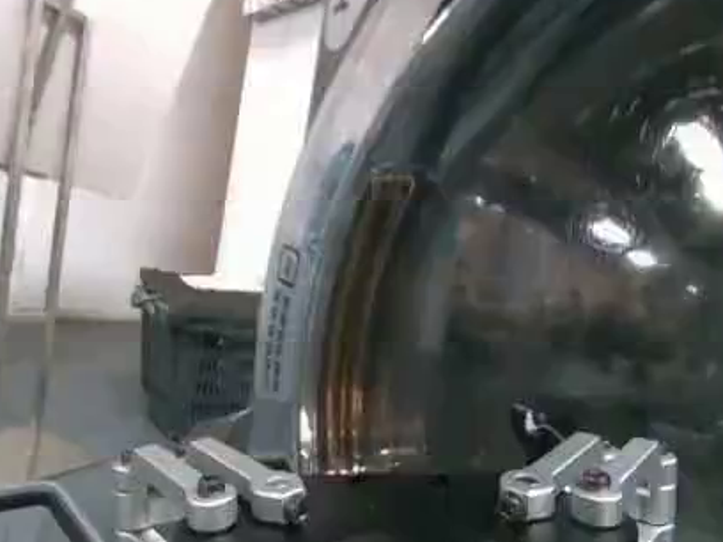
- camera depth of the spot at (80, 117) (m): 1.39
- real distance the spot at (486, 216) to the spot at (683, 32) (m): 0.11
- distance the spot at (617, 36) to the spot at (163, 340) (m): 1.42
